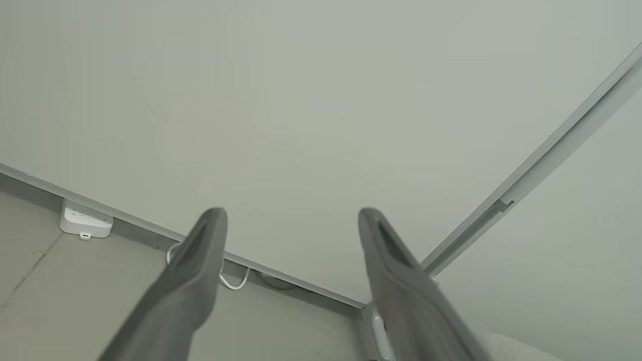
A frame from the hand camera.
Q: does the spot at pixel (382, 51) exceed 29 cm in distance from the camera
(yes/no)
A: Yes
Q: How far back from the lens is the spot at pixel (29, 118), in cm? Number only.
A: 58.7
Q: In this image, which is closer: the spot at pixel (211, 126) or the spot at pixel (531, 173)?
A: spot at pixel (211, 126)
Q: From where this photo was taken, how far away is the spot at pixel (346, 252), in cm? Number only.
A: 83.7
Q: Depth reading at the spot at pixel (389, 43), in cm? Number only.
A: 60.8
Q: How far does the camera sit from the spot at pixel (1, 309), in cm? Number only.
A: 50.5
